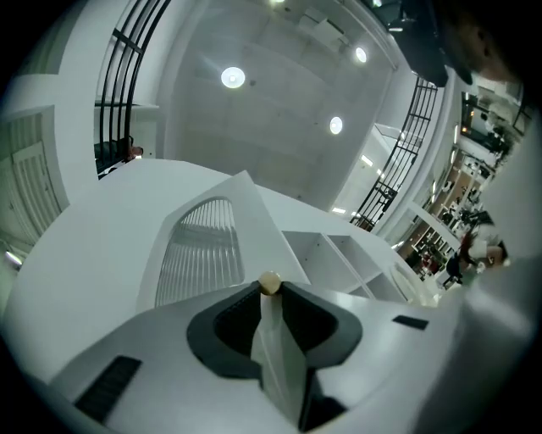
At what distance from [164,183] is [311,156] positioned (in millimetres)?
4655

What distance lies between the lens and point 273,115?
3.349m

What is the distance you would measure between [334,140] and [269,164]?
2520mm

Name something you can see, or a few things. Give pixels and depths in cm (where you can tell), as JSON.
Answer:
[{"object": "shelves", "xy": [336, 256], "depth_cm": 53.9}, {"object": "small round knob", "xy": [268, 283]}]

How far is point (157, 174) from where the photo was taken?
1.118m

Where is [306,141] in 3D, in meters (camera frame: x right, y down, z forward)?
(1.280, -2.707, 3.989)

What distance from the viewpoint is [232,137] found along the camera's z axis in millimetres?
3488

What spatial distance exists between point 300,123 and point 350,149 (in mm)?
2063

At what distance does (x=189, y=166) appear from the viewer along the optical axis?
1.617m

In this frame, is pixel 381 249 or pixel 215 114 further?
pixel 215 114

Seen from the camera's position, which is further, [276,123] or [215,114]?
[276,123]

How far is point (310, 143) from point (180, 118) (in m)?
4.083

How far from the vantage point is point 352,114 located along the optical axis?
10.336 ft

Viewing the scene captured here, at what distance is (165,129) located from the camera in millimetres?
2038

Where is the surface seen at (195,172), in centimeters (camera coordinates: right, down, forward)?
(-96.0, -60.4, 146.3)

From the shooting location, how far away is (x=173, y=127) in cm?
227.4

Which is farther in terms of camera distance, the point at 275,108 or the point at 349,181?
the point at 349,181

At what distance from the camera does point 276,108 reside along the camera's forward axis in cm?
320.6
